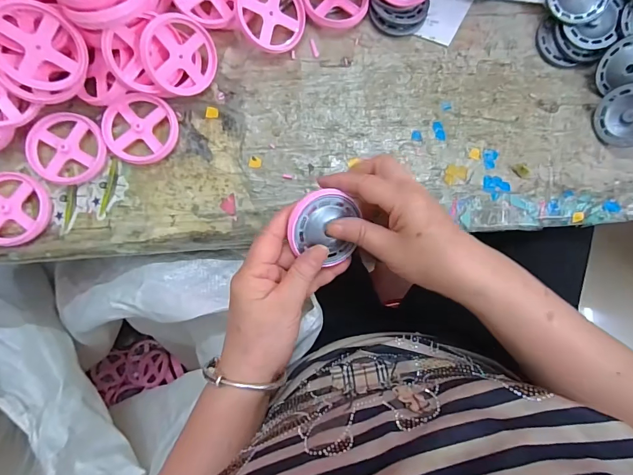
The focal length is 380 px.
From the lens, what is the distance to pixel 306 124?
0.38m

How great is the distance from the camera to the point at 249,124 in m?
0.38

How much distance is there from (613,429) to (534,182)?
0.775 feet

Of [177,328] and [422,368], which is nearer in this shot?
[422,368]

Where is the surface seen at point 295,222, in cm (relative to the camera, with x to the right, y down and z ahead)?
(-1.5, -1.2, 30.3)

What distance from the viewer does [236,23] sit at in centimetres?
36.5

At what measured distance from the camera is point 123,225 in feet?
1.23

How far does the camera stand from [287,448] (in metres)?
0.24

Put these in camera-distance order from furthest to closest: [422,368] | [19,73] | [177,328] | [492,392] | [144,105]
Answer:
[177,328]
[144,105]
[19,73]
[422,368]
[492,392]

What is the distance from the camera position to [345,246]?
1.073 ft

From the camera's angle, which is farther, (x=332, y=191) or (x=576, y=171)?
(x=576, y=171)

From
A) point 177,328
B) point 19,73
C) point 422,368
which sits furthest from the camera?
point 177,328

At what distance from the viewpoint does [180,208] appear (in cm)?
37.6

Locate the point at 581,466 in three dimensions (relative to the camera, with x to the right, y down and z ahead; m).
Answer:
(0.135, 0.117, 0.182)

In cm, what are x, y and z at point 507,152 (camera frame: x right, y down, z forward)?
(19.1, -8.5, 36.4)

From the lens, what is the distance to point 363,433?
0.23 m

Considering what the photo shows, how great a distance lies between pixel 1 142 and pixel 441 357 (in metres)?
0.43

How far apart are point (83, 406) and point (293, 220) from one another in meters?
0.39

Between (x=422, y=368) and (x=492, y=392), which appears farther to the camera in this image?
(x=422, y=368)

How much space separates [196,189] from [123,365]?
1.900ft

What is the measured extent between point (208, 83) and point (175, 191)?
10.8cm

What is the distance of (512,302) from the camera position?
0.26 meters

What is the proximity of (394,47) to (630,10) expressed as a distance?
0.23 m
